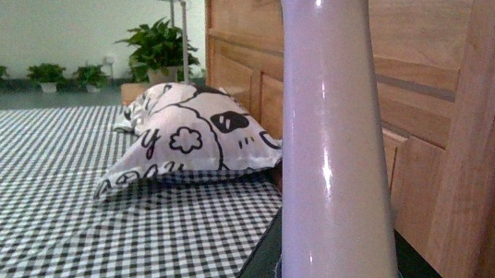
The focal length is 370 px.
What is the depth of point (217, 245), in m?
0.64
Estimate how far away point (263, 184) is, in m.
0.90
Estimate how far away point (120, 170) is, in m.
0.76
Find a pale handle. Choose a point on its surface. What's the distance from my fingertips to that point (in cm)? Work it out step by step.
Where the fingertips would meet: at (323, 220), depth ≈ 10.0 cm
Pale handle: at (332, 95), depth ≈ 8.5 cm
Ahead = object depth − fingertip depth = 8.5 − 10.0 = -1.5 cm
Right of the fingertips ≈ 0.1 cm
Down from the fingertips ≈ -3.2 cm
Distance = √(ahead² + right² + down²) = √((-1.5)² + 0.1² + (-3.2)²) = 3.5 cm
